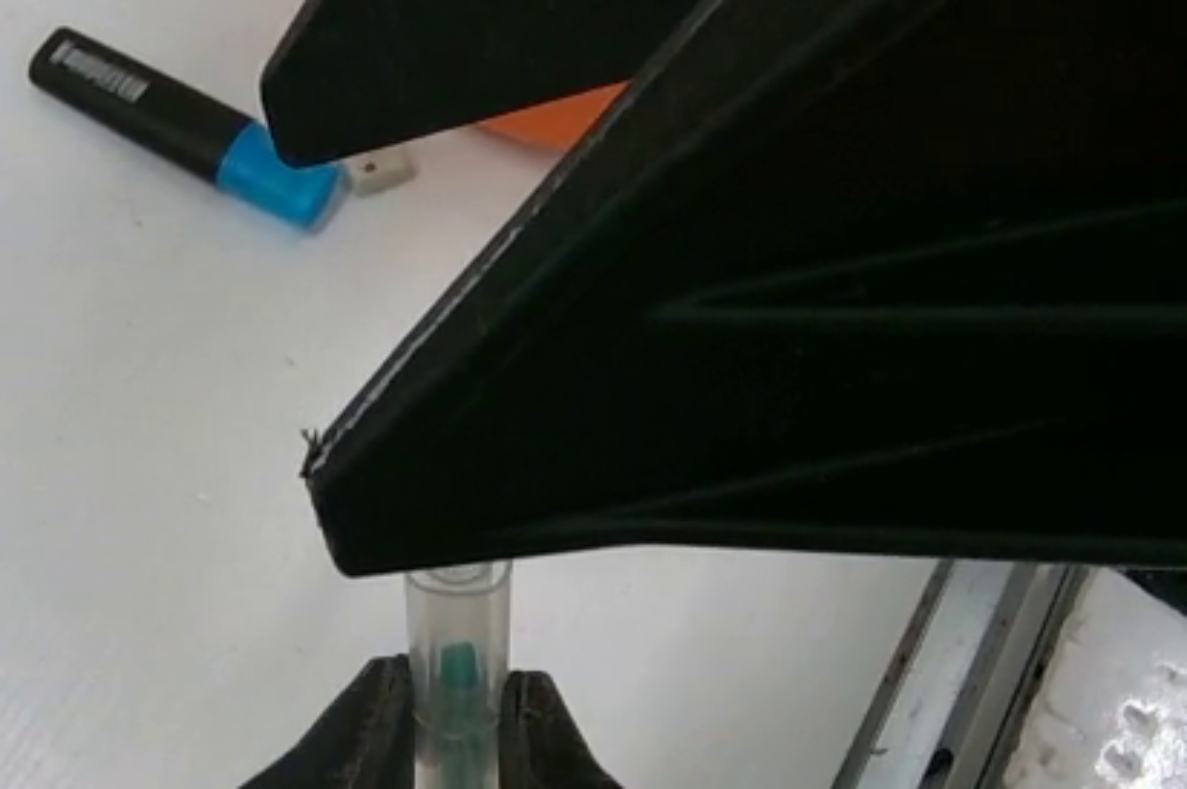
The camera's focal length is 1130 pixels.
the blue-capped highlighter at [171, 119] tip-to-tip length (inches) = 4.2
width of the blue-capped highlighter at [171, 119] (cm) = 2.4
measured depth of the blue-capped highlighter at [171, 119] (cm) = 36.4
